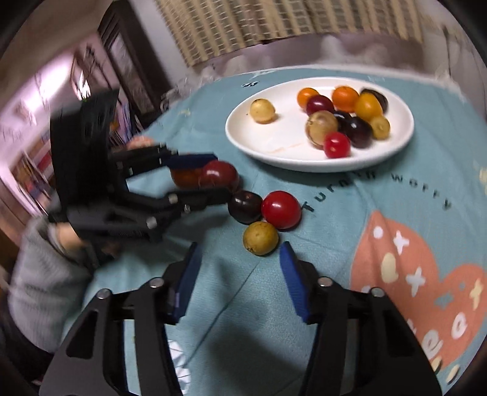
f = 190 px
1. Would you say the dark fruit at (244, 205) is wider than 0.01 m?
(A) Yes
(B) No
(A)
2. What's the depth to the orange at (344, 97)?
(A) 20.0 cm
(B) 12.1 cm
(A)
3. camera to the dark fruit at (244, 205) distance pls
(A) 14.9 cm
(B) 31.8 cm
(A)
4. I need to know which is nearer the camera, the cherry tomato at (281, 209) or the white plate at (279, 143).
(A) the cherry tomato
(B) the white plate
(A)
